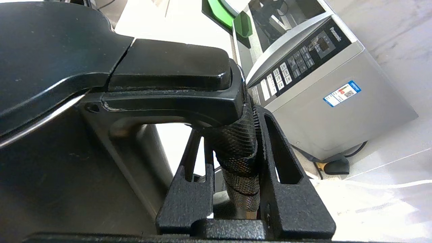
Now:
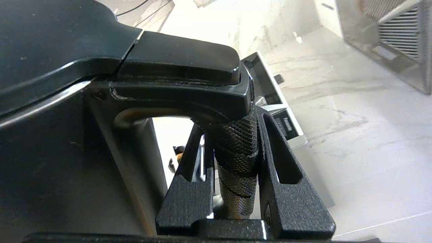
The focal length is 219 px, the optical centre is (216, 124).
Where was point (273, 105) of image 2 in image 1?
[314, 17]
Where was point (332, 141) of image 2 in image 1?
[407, 41]
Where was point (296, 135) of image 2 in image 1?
[349, 43]
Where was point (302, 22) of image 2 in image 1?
out of view
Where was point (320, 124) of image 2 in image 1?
[388, 25]
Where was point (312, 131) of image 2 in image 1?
[376, 37]
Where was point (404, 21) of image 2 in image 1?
out of view
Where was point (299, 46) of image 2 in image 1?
out of view
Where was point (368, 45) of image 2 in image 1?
out of view
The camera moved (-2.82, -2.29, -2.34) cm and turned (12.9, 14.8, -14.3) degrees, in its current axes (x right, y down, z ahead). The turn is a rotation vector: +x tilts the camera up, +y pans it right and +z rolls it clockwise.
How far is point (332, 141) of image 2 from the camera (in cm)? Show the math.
Same point in image 1: (407, 41)
Lens distortion: small
Without the rotation = (407, 41) rotated by (-12.9, -14.8, 14.3) degrees = (326, 136)
Parallax in x = 326 - 332 = -6 px, too small to triangulate
Depth by eye: about 81.8 cm
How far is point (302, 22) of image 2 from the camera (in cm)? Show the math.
Same point in image 1: out of view, so can't triangulate
Depth by eye: about 143.2 cm
